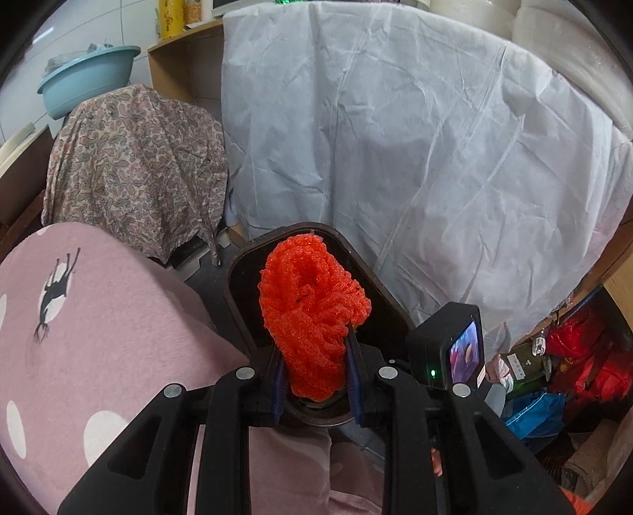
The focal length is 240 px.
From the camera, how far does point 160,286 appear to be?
158mm

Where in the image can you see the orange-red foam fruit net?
[312,312]

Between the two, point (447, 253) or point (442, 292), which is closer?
point (447, 253)

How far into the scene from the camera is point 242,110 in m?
0.394

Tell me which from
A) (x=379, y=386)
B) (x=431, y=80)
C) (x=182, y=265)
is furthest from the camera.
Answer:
(x=182, y=265)

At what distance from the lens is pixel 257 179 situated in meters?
0.481

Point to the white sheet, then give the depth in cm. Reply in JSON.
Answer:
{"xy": [416, 131], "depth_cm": 24.8}

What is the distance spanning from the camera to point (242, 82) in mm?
355

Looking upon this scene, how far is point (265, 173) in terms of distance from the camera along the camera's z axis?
0.462 metres

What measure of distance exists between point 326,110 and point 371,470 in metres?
0.657

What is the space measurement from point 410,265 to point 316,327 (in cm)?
28.9

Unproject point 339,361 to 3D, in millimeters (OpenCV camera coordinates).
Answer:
(10, 45, 98)

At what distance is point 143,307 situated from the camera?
144 mm

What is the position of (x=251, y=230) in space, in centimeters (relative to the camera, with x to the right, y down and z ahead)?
(-17.6, -7.3, 64.0)

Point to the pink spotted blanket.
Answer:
(110,349)

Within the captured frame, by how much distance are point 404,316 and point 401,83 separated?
0.310 m

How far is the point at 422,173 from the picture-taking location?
27.1cm

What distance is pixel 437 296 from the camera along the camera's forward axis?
335mm

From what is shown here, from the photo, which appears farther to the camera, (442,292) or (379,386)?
(442,292)

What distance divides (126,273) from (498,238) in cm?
39.1
